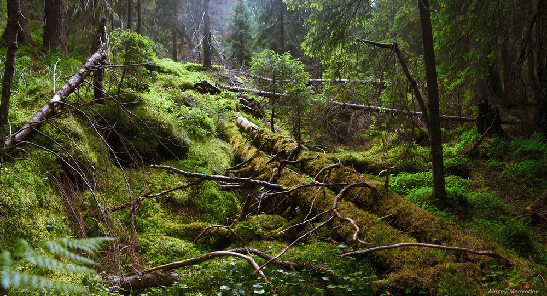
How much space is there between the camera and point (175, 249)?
3.75 m

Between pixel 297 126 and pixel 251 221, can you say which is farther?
pixel 297 126

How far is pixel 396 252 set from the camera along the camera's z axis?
9.22 feet

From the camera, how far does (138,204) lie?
3.87 metres

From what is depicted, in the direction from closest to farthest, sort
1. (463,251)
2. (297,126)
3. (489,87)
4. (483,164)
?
(463,251) < (483,164) < (297,126) < (489,87)

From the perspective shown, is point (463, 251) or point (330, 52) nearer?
point (463, 251)

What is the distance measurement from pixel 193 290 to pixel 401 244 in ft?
7.02

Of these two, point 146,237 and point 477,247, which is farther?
point 146,237

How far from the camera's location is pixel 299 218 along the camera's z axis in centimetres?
455

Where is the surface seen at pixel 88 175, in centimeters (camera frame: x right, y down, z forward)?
(-212, 32, 306)

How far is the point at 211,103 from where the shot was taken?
8125 mm

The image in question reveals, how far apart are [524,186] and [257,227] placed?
4.96m

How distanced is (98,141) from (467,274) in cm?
502

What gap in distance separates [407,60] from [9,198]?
633 cm

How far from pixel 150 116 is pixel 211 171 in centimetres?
168

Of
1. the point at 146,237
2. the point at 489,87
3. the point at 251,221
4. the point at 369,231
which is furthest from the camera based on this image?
the point at 489,87

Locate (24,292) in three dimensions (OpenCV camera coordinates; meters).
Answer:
(-1.61, 0.93, 1.72)

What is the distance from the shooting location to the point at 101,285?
7.22 feet

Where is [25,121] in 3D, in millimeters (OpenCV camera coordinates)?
(-2981, -313, 3215)

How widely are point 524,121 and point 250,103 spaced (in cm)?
919

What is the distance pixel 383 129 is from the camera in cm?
805

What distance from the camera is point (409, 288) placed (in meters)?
2.41

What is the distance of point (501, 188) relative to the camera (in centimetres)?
558
